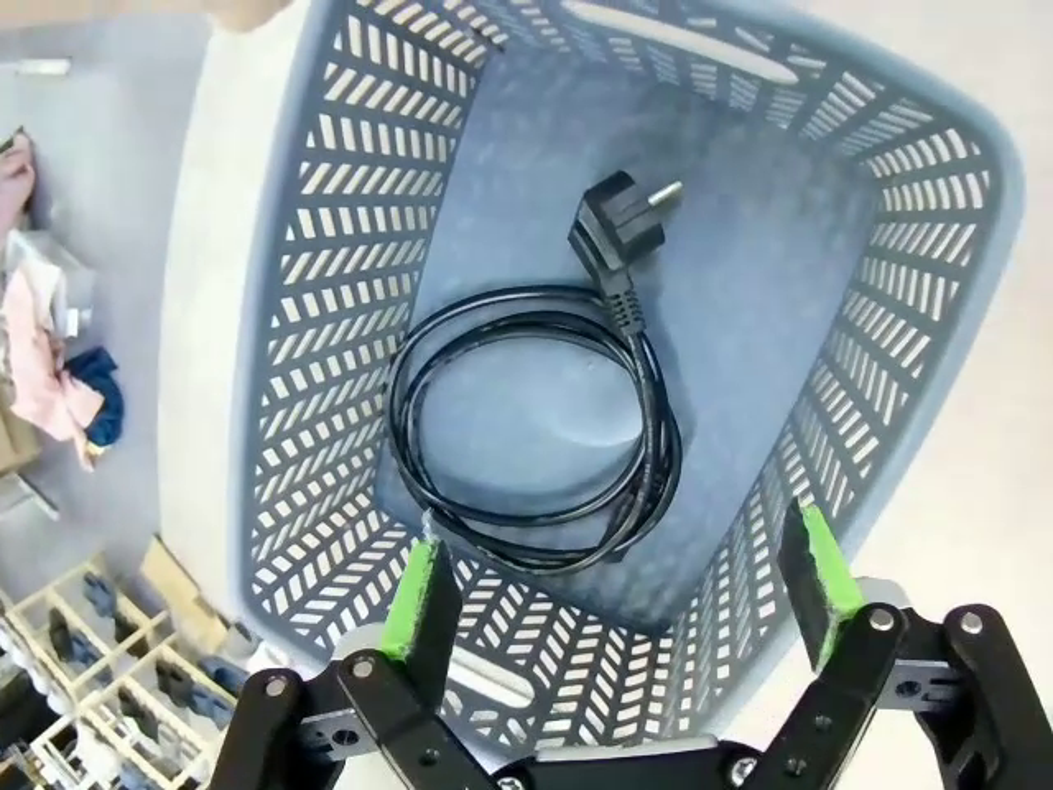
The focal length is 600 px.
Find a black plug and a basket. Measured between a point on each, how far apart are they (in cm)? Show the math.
Black plug: at (616, 231), depth: about 23.6 cm
Basket: at (816, 287), depth: about 24.9 cm
Difference across the image: about 9.8 cm
Depth difference = 24.9 - 23.6 = 1.3 cm
Straight-line distance = sqrt(difference across the image^2 + depth difference^2) = sqrt(9.8^2 + 1.3^2) = 9.9 cm
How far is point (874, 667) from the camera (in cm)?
7.6
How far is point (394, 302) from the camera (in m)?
0.294
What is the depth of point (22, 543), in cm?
265.7
